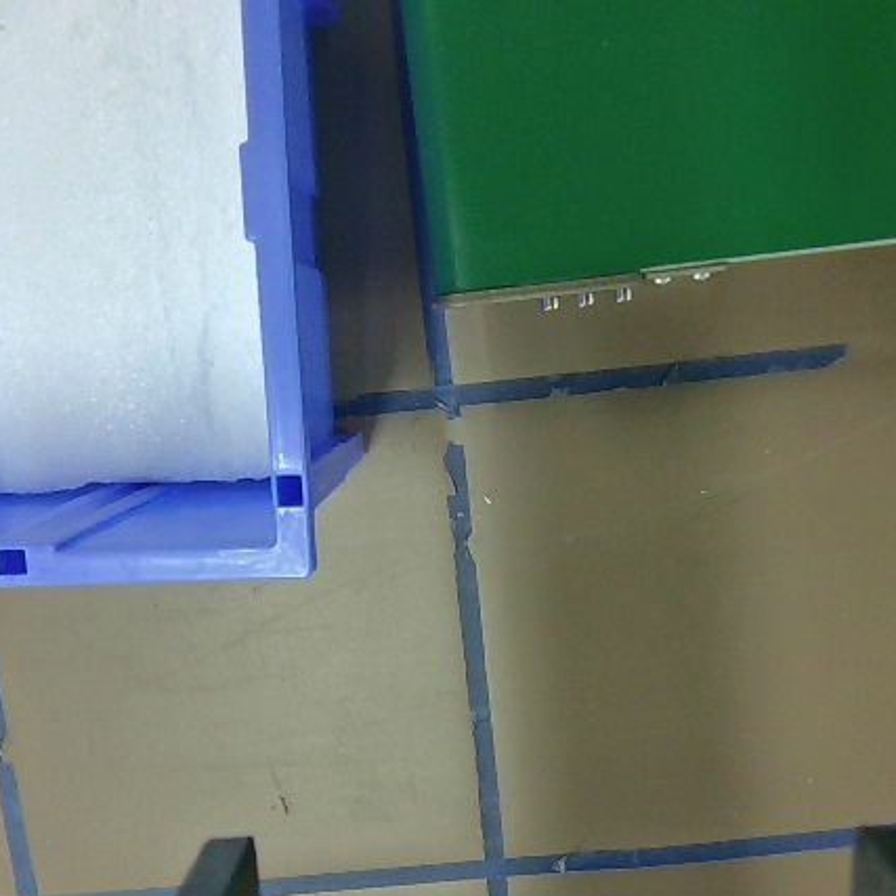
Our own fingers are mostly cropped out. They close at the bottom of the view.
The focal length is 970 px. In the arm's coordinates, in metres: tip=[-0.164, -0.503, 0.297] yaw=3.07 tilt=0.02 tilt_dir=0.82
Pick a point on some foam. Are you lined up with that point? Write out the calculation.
Foam: pixel (76, 126)
Spot straight below the gripper: (509, 549)
Offset right in the picture ≈ -0.174 m
Offset up in the picture ≈ 0.184 m
Picture right, in the arm's axes = (cos(yaw), sin(yaw)) = (cos(3.07), sin(3.07)) = (-0.997, 0.072)
Picture up, in the arm's axes = (-sin(yaw), cos(yaw)) = (-0.072, -0.997)
Move = offset right × picture right + offset up × picture up = -0.174 × (-0.997, 0.072) + 0.184 × (-0.072, -0.997) = (0.160, -0.196) m
Goal = tip + move = (-0.164, -0.503) + (0.160, -0.196) = (-0.004, -0.699) m
Length of the move = √(0.160² + (-0.196)²) = 0.253 m
Lined up (within 0.02 m)? 0.253 ≥ 0.02, so no
